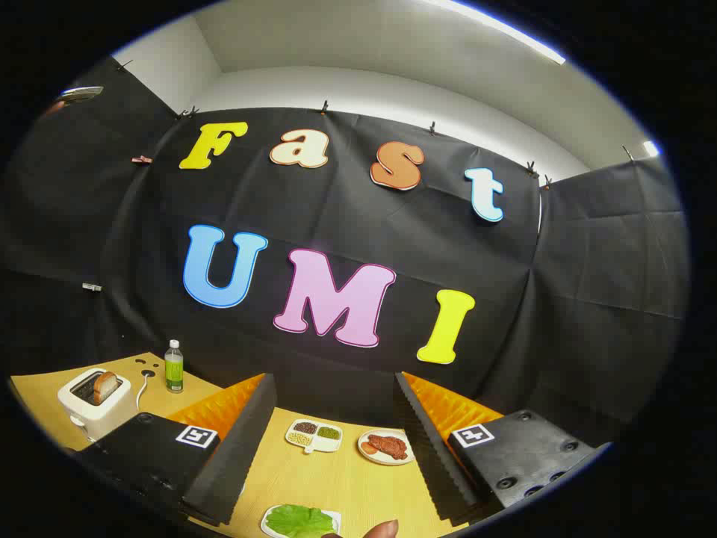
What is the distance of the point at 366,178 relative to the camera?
2.674ft

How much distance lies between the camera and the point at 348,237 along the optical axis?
78.6 cm

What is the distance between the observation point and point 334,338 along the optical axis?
74.4cm

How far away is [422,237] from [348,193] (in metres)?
0.301

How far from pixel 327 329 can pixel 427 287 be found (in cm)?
36.0

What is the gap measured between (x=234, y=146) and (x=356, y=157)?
0.528 m

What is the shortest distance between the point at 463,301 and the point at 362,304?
0.350 m

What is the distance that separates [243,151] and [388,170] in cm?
59.1

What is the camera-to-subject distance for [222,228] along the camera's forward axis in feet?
2.528

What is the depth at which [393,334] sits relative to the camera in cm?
75.7

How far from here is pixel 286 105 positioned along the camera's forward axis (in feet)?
2.930

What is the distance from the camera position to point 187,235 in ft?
2.494

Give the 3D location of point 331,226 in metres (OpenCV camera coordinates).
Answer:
(-0.085, -0.162, 0.788)

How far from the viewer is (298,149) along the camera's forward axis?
2.712 ft

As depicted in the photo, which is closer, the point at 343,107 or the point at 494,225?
the point at 494,225

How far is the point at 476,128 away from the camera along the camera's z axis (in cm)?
92.5

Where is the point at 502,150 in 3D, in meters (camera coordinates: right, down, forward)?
(0.716, -0.669, 0.910)

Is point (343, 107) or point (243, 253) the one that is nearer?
point (243, 253)

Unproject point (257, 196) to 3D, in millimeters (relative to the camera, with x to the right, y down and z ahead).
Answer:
(-357, -301, 790)

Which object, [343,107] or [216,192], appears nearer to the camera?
[216,192]

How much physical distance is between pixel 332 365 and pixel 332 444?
0.300 metres
